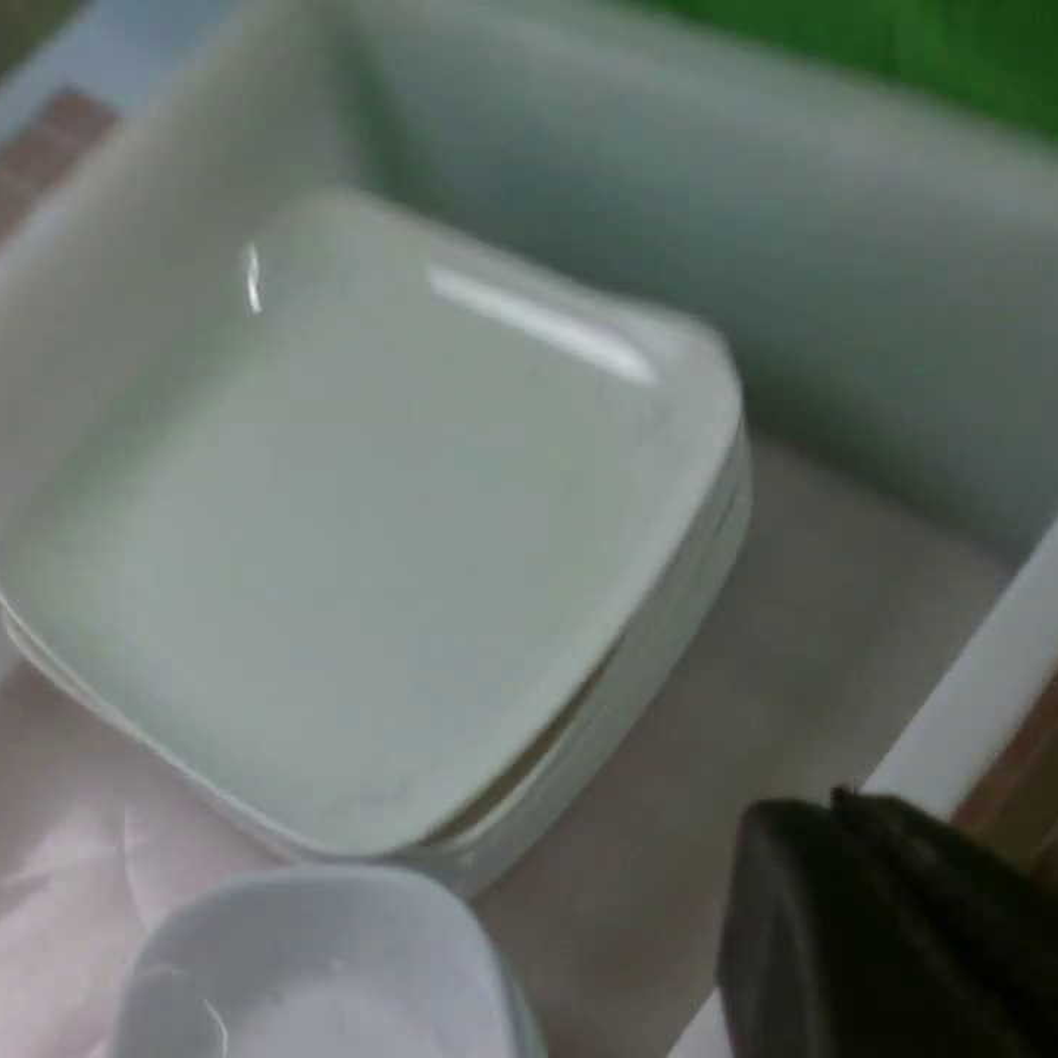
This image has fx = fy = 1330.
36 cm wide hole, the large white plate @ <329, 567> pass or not Yes
